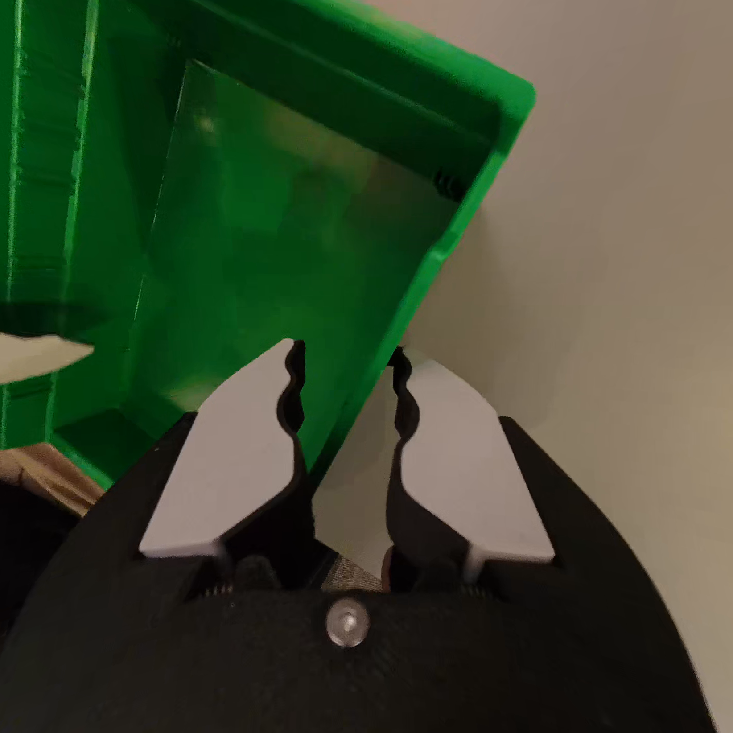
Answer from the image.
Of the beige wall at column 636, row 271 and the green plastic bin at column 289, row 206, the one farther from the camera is the green plastic bin.
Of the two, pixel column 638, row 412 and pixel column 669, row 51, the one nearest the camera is pixel column 669, row 51.
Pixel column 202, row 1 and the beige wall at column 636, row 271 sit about 197 mm from each other.
